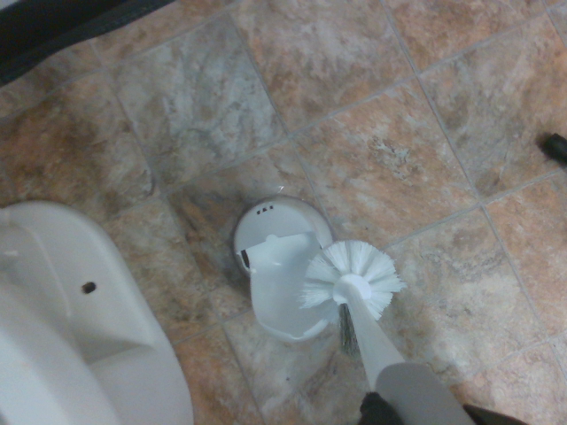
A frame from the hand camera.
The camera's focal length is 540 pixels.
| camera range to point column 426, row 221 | 26.3 in |
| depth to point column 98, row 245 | 26.1 in |
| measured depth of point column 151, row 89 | 27.2 in |
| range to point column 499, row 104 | 26.8 in |
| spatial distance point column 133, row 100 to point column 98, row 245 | 7.4 in |
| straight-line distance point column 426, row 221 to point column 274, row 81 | 10.3 in |
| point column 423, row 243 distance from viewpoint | 26.2 in |
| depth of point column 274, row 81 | 27.2 in |
